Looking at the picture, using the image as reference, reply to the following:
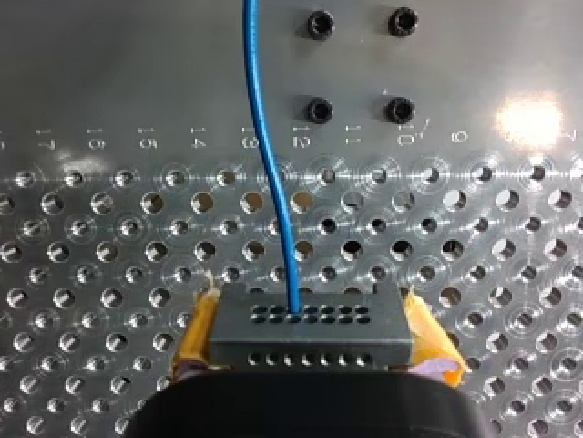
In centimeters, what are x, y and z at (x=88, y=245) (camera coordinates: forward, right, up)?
(22.7, -8.3, -1.1)

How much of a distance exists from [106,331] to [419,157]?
0.487ft

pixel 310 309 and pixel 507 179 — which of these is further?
pixel 507 179

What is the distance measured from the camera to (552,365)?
22.7 cm

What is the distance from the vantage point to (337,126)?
0.693 ft

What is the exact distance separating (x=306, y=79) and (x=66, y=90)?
0.302 ft

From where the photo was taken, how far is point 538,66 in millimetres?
202

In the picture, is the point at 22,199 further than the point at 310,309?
Yes

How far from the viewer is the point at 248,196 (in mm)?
219

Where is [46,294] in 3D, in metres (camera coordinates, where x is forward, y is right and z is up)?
(0.232, -0.103, -0.032)

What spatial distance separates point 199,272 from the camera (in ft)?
0.743

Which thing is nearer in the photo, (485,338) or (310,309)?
(310,309)

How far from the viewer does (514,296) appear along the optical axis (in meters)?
0.222

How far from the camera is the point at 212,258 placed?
0.738ft

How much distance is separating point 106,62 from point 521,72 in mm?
155

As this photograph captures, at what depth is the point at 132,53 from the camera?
0.687 ft

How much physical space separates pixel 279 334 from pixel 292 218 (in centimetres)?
11.0
